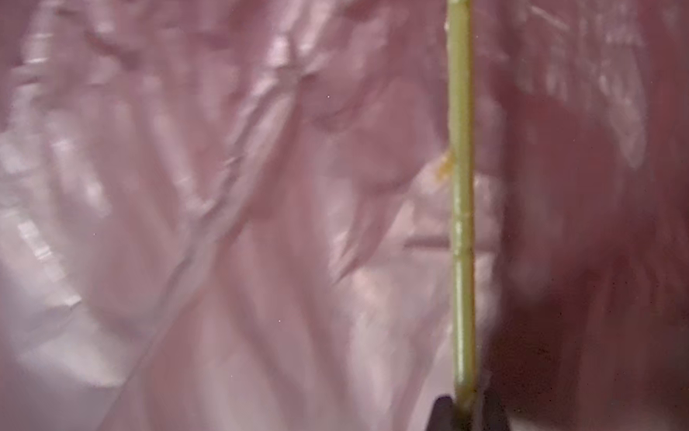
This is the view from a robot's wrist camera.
range to the spot at column 307, row 409: 146 millimetres.
more remote of the spot at column 210, row 421 and the spot at column 510, row 284: The spot at column 210, row 421.
the spot at column 564, row 286–the spot at column 490, row 211 distance: 19 millimetres.
distance between the spot at column 307, row 409 and the spot at column 310, row 324: 23 millimetres.
farther from viewpoint the spot at column 490, row 211 vs the spot at column 310, row 324: The spot at column 310, row 324.
